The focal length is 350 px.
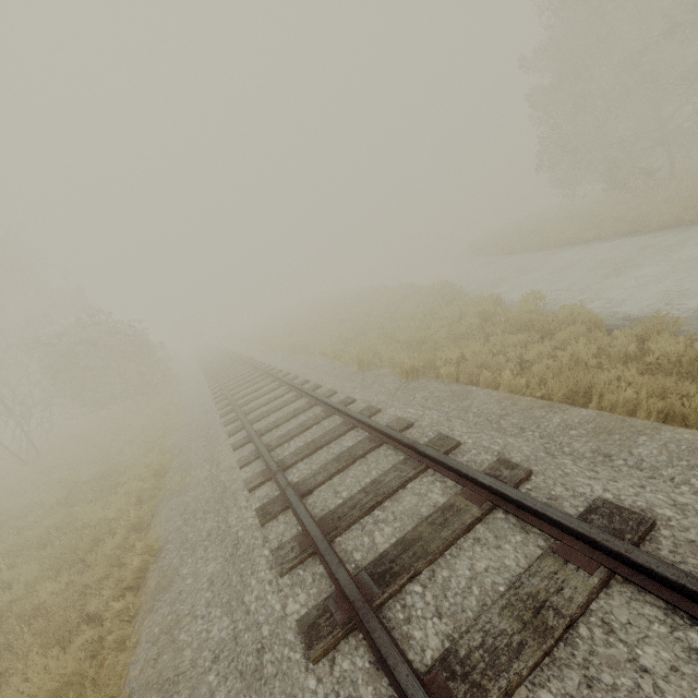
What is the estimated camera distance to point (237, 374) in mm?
15500

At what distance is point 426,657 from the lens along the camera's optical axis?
7.59 feet

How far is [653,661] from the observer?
6.14 feet

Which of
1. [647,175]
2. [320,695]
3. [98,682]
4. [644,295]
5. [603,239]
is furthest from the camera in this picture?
[647,175]

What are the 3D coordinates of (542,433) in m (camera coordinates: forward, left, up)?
(4.16, -2.31, -1.01)

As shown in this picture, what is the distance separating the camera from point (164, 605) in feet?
12.9

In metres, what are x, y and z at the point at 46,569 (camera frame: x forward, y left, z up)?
(6.61, 5.73, -4.18)

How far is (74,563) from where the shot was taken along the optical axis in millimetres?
6227

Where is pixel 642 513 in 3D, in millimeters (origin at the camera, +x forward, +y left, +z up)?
(2652, -2234, -1247)

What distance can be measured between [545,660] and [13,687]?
564 centimetres

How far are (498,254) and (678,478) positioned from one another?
23610 millimetres

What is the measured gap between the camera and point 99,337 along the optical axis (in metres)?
18.9

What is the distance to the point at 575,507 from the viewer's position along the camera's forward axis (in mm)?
2914

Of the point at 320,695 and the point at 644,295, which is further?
the point at 644,295

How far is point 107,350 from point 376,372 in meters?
16.9

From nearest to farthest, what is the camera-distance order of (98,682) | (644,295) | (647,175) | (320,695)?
(320,695) < (98,682) < (644,295) < (647,175)

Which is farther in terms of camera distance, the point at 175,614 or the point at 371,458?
the point at 371,458

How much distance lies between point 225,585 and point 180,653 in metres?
0.68

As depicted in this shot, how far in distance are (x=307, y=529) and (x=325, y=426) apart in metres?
2.88

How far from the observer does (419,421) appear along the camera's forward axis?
5285 mm

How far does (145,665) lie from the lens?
3.32m

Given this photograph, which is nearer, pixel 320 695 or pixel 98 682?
pixel 320 695

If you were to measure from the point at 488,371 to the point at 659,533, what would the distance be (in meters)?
4.43
